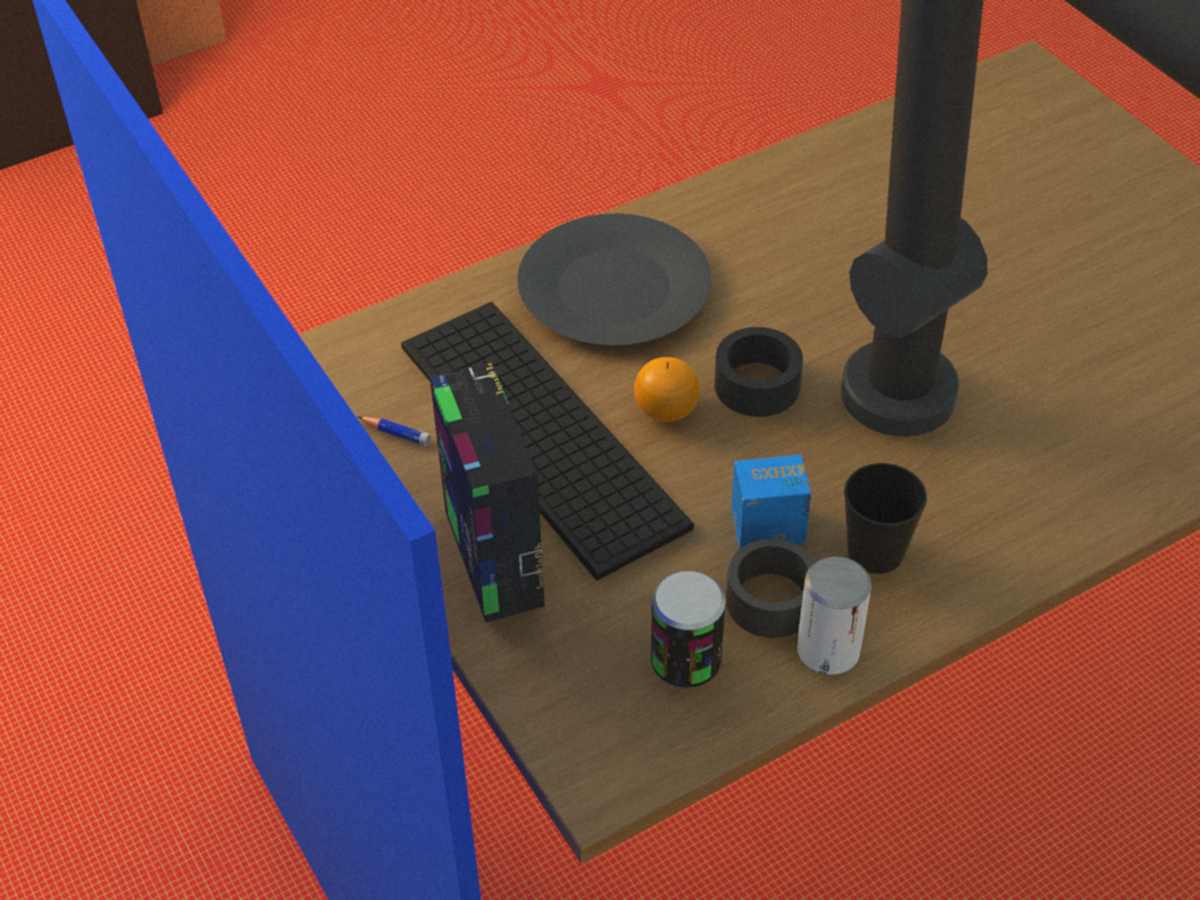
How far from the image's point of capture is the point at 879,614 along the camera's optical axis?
1.911m

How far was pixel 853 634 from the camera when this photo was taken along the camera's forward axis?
181.0cm

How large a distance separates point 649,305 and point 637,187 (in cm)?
148.0

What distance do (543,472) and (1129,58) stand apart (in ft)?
8.024

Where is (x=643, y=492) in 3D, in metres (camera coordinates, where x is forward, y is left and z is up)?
(2.008, -0.049, -0.048)

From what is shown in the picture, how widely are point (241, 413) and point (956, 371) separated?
88.8 cm

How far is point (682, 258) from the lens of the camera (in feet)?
7.462

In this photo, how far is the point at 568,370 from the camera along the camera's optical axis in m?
2.160

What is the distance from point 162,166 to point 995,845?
168.8 cm

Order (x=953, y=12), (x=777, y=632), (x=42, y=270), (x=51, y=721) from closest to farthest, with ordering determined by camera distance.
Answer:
(x=953, y=12), (x=777, y=632), (x=51, y=721), (x=42, y=270)

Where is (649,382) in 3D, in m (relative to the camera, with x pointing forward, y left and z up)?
(2.058, -0.057, 0.078)

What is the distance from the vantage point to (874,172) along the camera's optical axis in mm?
2404

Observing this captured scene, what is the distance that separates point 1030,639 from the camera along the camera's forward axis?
2895mm

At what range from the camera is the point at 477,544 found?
71.30 inches

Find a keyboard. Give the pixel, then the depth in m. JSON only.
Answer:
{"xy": [560, 444], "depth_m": 2.059}

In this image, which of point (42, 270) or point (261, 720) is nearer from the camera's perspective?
point (261, 720)

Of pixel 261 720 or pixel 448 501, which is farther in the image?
pixel 261 720

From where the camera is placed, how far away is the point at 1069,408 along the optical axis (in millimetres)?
2110
